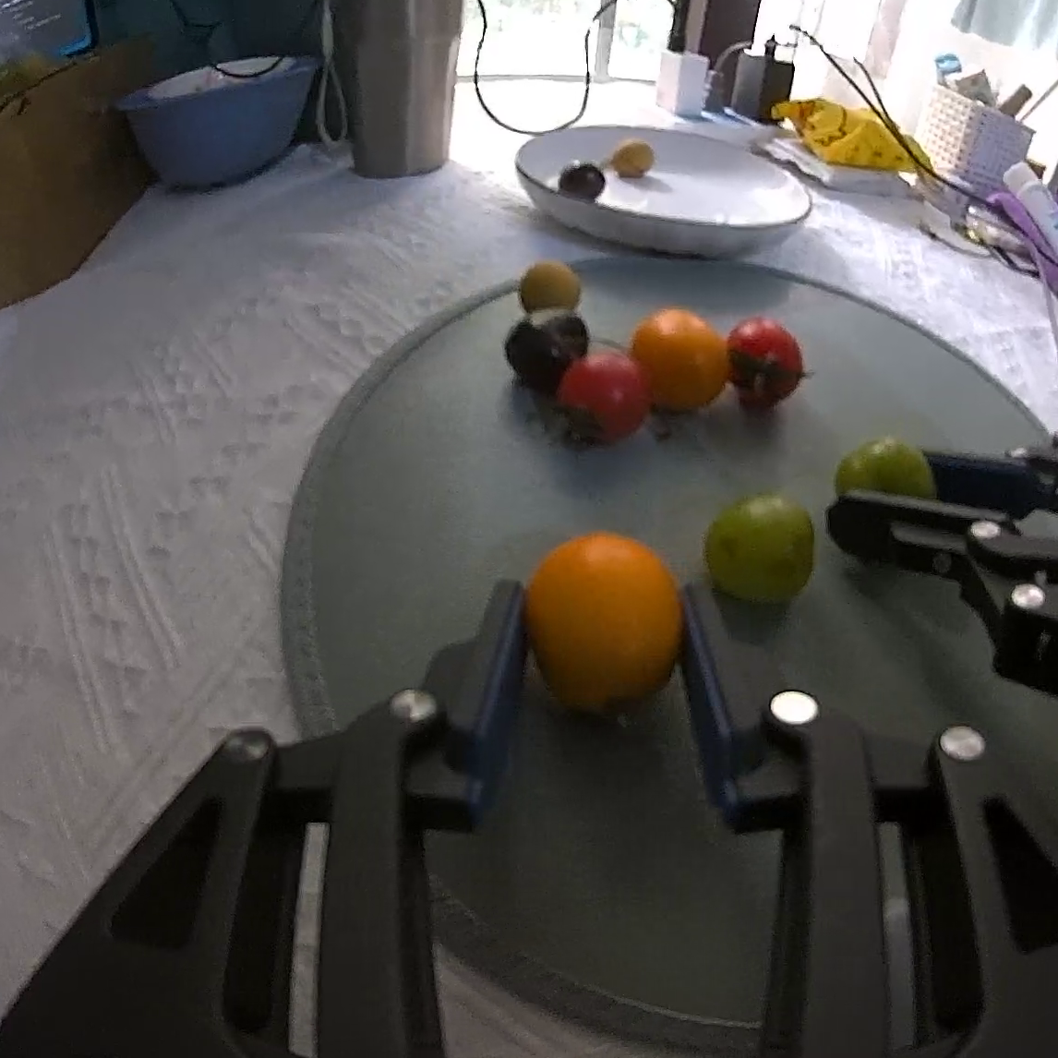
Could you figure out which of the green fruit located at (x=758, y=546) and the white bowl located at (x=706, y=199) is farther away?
The white bowl is the farther one.
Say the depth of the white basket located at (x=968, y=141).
I'd say 39.2 cm.
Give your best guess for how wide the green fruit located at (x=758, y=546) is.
Around 2.8 cm across.
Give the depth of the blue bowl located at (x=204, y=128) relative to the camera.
It's 26.1 cm away.
